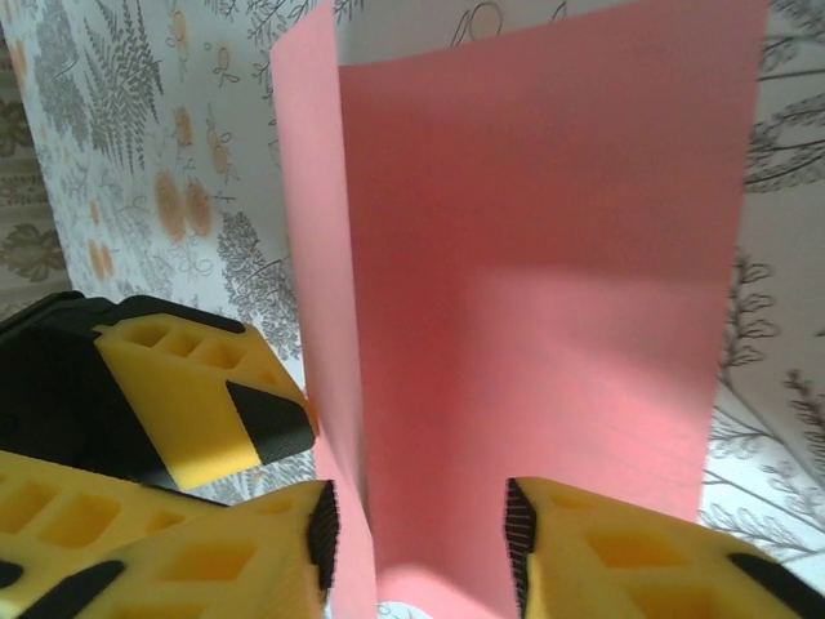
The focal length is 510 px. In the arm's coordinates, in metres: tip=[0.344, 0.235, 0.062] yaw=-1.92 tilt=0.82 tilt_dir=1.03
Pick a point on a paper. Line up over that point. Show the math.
Paper: at (545, 181)
Going straight down, the gripper lands at: (563, 409)
Gap right in the picture ≈ -0.008 m
Gap up in the picture ≈ 0.055 m
Picture right, in the arm's axes = (cos(yaw), sin(yaw)) = (cos(-1.92), sin(-1.92)) = (-0.342, -0.940)
Picture up, in the arm's axes = (-sin(yaw), cos(yaw)) = (0.940, -0.342)
Move = gap right × picture right + gap up × picture up = -0.008 × (-0.342, -0.940) + 0.055 × (0.940, -0.342) = (0.054, -0.011) m
Target = tip + move = (0.344, 0.235) + (0.054, -0.011) = (0.398, 0.224) m
Length of the move = √(0.054² + (-0.011)²) = 0.055 m
Lined up before the move (within 0.02 m)? 0.055 ≥ 0.02, so no
